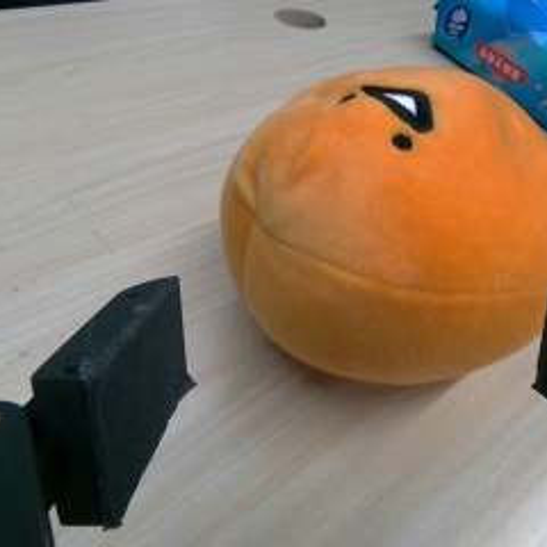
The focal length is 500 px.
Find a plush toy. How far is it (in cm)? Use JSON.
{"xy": [411, 210], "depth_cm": 13.1}
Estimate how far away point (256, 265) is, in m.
0.151
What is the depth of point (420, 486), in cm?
17.8
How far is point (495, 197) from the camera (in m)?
0.139
